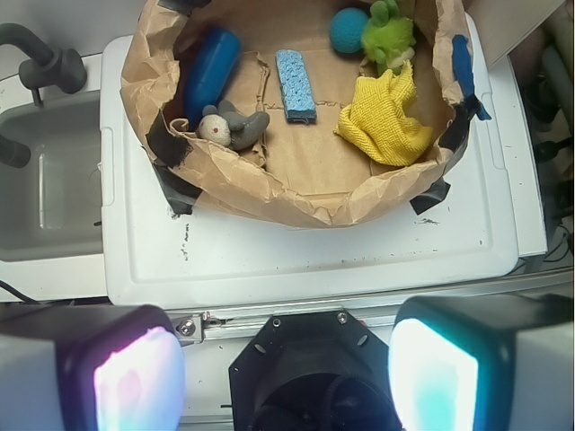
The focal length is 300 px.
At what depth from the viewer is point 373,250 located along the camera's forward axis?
28.2 cm

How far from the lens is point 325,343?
0.254m

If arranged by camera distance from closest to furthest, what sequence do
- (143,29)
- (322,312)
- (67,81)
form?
(143,29) < (322,312) < (67,81)

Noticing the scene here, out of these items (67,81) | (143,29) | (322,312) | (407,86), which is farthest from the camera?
(67,81)

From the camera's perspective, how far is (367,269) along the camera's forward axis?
0.281 m

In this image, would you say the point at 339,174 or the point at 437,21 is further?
the point at 339,174

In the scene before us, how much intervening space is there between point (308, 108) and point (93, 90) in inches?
9.88

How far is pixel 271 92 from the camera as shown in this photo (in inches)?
11.70

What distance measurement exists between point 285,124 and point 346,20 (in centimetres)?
11.1

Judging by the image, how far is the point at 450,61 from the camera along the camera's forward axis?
0.186 meters

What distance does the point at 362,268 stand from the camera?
0.923 feet

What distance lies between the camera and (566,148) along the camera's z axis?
0.611 metres

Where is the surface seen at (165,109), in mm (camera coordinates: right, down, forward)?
(-64, -66, 173)

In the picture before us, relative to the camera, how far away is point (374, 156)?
263 millimetres

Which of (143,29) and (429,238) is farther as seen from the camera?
(429,238)

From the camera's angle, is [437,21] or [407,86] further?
[407,86]

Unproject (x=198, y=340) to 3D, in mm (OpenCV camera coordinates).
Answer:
(-71, 114, 276)

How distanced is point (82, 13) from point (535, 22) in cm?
43.1

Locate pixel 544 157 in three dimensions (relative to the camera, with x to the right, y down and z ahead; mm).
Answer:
(610, -140, 608)

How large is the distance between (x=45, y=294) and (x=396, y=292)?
0.373 m

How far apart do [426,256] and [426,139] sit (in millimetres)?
109

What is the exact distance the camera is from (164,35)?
0.200m

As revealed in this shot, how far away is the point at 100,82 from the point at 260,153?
219mm
